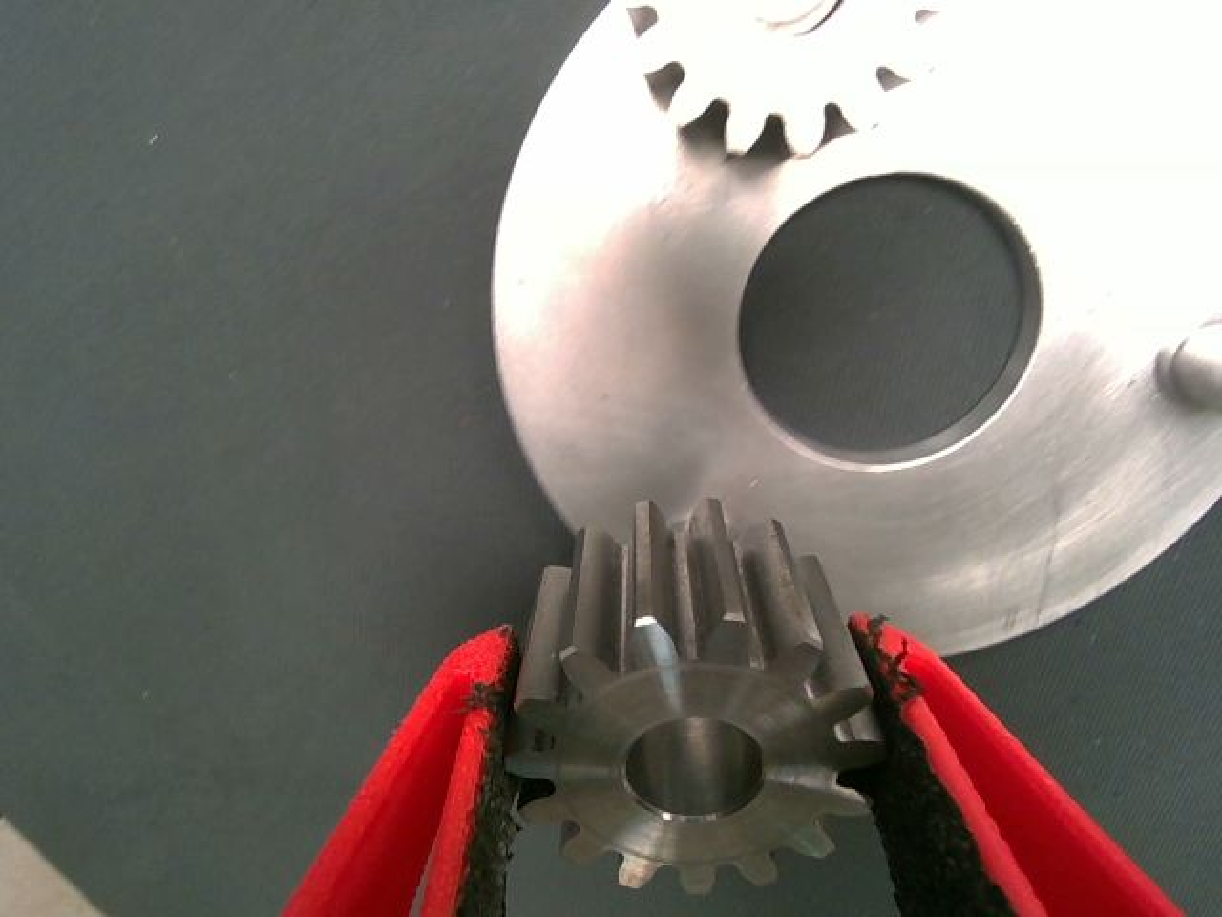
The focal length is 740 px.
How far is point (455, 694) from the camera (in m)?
0.077
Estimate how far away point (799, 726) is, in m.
0.078
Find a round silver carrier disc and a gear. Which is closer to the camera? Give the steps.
Round silver carrier disc: pixel (1066, 113), depth ≈ 10.9 cm
Gear: pixel (694, 698), depth ≈ 7.7 cm
Compare the depths: 7.7 < 10.9
Answer: gear
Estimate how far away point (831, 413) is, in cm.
13.6
